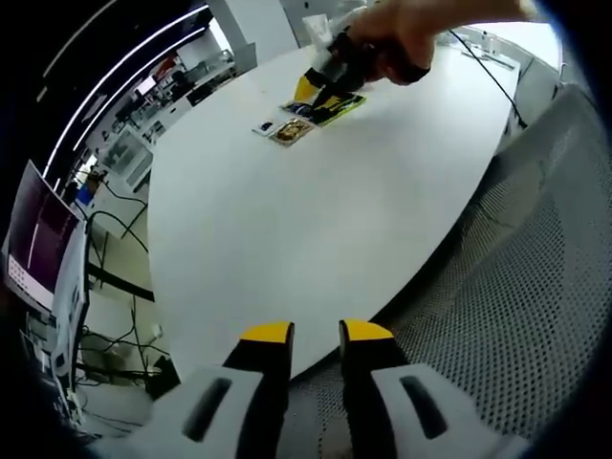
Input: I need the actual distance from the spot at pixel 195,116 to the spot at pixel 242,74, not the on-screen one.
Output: 65.6 inches
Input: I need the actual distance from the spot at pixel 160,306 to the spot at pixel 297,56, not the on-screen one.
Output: 42.4 inches
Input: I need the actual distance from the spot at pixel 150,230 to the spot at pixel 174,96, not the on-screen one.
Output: 94.9 inches
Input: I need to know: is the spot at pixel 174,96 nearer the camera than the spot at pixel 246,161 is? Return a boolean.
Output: false
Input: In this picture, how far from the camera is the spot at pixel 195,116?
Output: 25.7 inches
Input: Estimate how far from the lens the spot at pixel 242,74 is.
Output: 66.5 inches
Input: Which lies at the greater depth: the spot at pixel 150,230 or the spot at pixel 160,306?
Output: the spot at pixel 150,230
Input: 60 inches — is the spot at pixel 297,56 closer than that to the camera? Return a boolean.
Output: true
